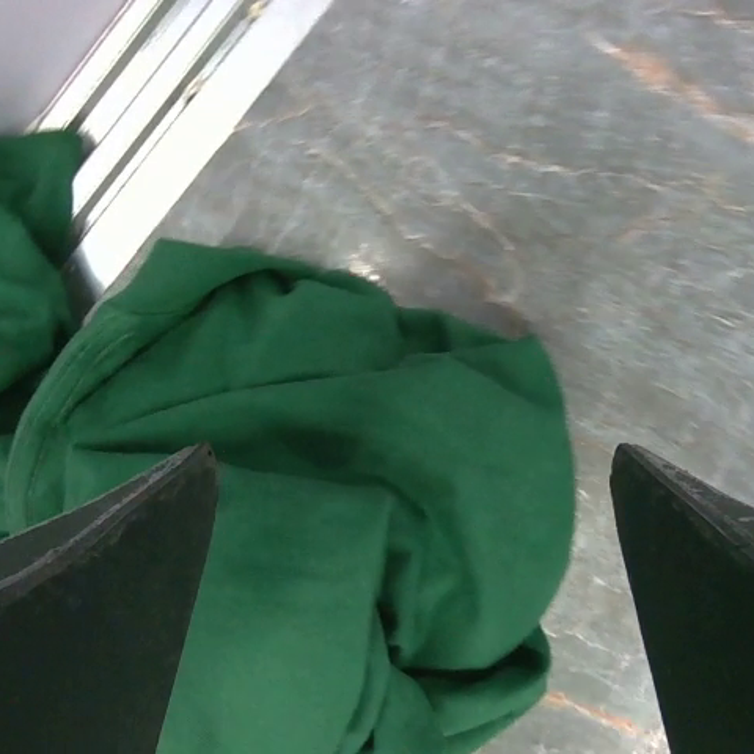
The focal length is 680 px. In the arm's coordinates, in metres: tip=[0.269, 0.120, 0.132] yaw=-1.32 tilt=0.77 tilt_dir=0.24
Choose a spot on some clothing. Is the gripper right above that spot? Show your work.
Clothing: at (376, 415)
Where the gripper would land: (415, 413)
Offset right in the picture ~ -0.012 m
Offset up in the picture ~ 0.000 m
Picture right, in the arm's axes = (cos(yaw), sin(yaw)) = (cos(-1.32), sin(-1.32)) = (0.248, -0.969)
Picture up, in the arm's axes = (-sin(yaw), cos(yaw)) = (0.969, 0.248)
Move = offset right * picture right + offset up * picture up = -0.012 * (0.248, -0.969) + 0.000 * (0.969, 0.248) = (-0.003, 0.012) m
New position = tip + move = (0.269, 0.120) + (-0.003, 0.012) = (0.266, 0.132) m
Length of the move = sqrt((-0.003)**2 + 0.012**2) = 0.012 m
Lined up (within 0.02 m)? 0.012 < 0.02, so yes
